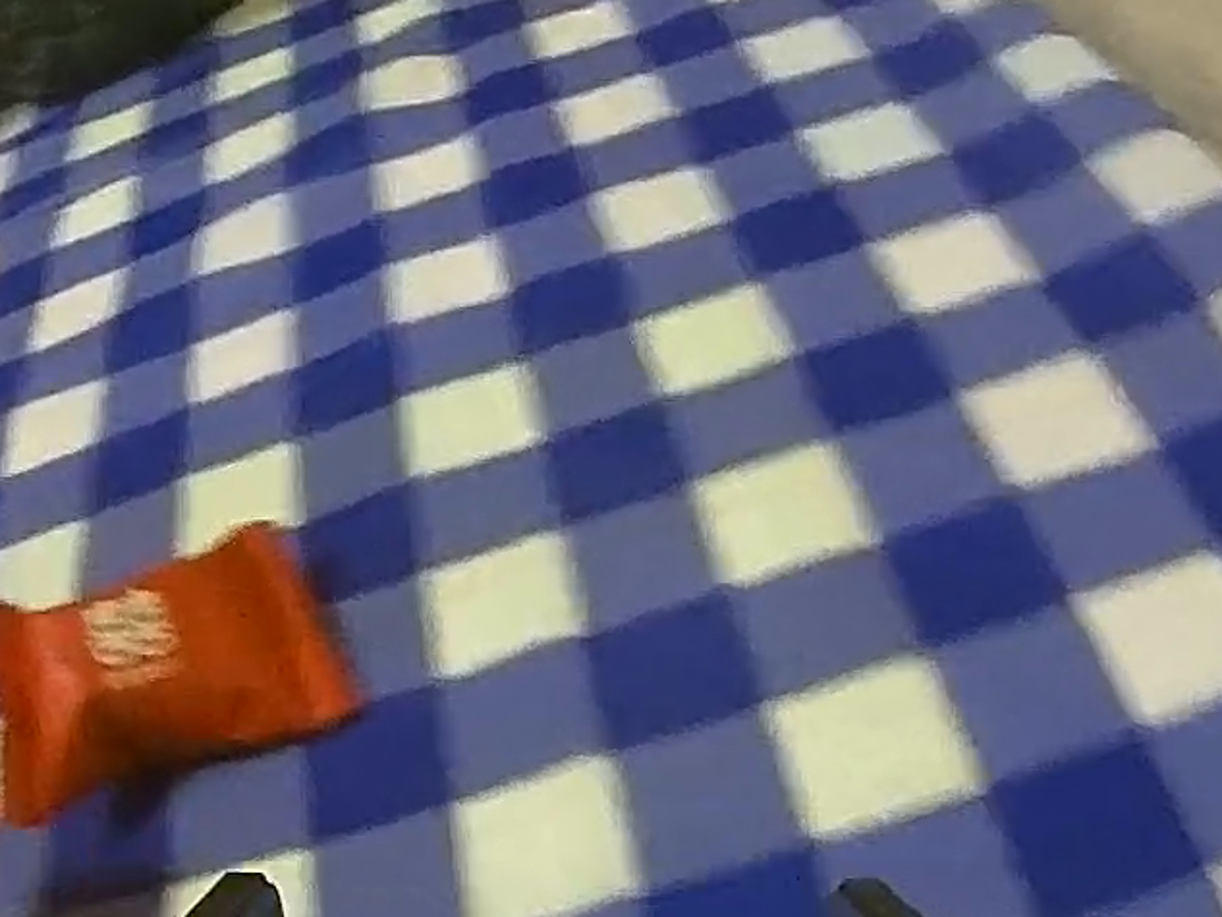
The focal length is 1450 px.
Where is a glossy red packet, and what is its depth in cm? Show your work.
Location: (215, 657)
Edges: (126, 586), (185, 766)
Span in the image = sqrt((185 - 126)**2 + (766 - 586)**2) = 189 px
True span ~ 3.5 cm
Depth = focal length * true span / span in the image = 1450 * 3.5 / 189 = 26.9 cm
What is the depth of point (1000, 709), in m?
0.220
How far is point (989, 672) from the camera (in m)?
0.225
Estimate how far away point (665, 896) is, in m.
0.216
